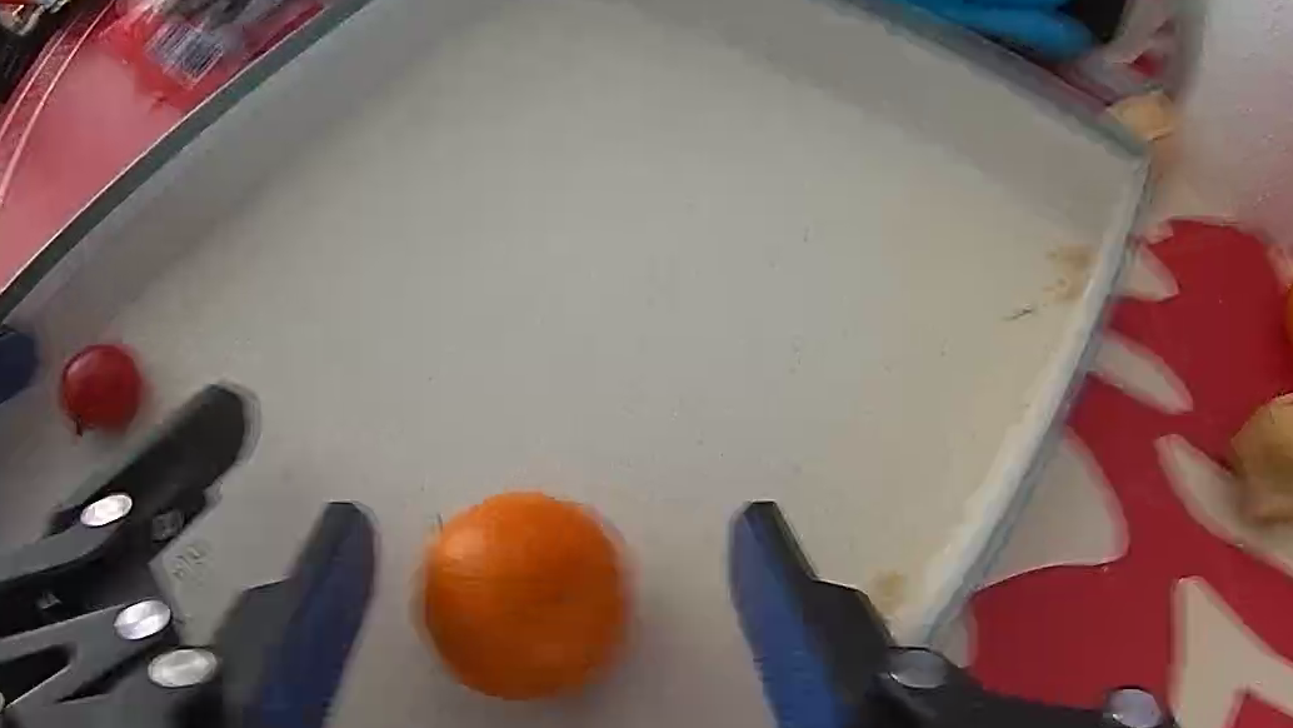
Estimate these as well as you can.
The real-world distance between the small orange seen at column 525, row 597 and the tomato seen at column 103, row 387 is approximately 12.2 centimetres.
The physical width of the small orange comes out to 3.5 centimetres.
Between the small orange and the tomato, the one that lies farther from the camera is the tomato.
